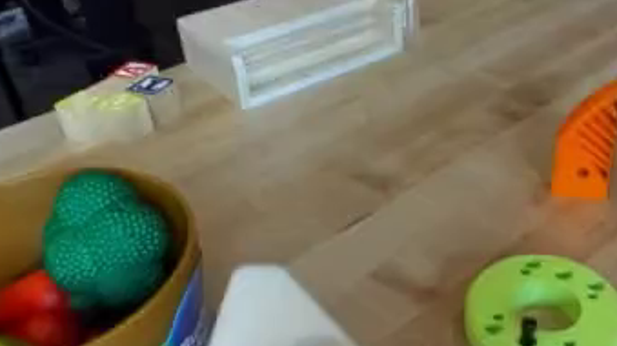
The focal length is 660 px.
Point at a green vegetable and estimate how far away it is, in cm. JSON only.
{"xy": [104, 235], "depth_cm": 31.0}
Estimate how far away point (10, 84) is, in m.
1.404
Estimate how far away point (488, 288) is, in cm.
38.5
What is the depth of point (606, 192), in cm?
48.1
